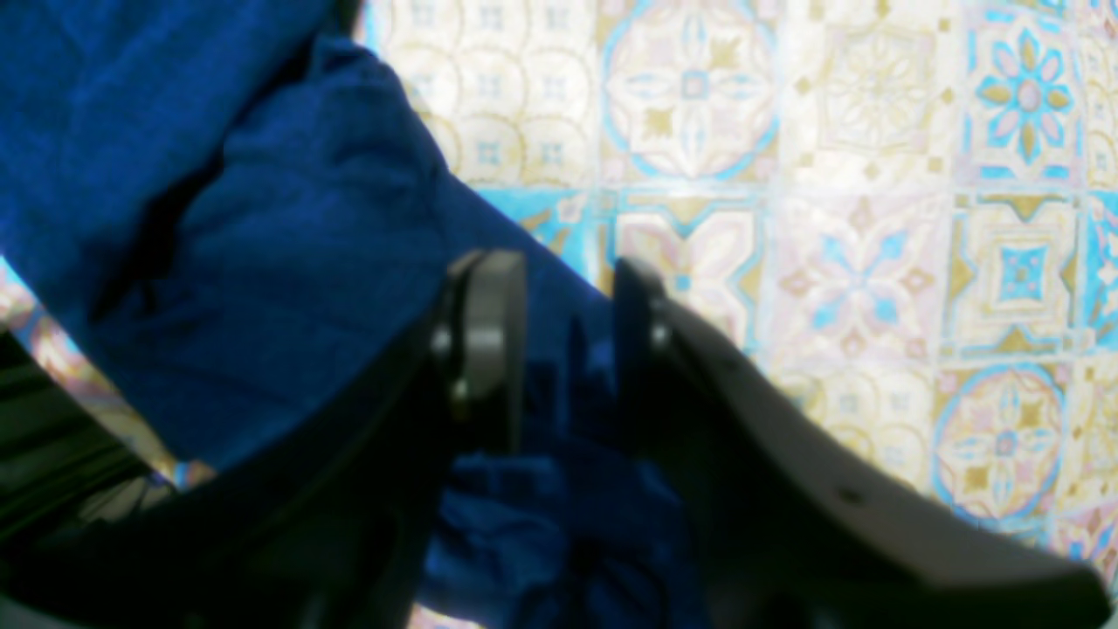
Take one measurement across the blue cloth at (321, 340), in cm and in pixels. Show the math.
Physical span ≈ 14.8 cm
Edges: (195, 458), (477, 196)
Span in the image = √((477 − 195)² + (458 − 196)²) = 385 px
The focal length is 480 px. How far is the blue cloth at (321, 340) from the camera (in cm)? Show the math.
Distance from the camera = focal length × physical span ÷ span in the image = 480 × 14.8 ÷ 385 = 18.5 cm
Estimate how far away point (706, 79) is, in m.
0.220
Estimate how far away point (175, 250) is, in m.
0.177
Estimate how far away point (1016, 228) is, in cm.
24.5
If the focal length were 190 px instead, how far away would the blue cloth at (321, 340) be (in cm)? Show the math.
Distance from the camera = focal length × physical span ÷ span in the image = 190 × 14.8 ÷ 385 = 7.3 cm
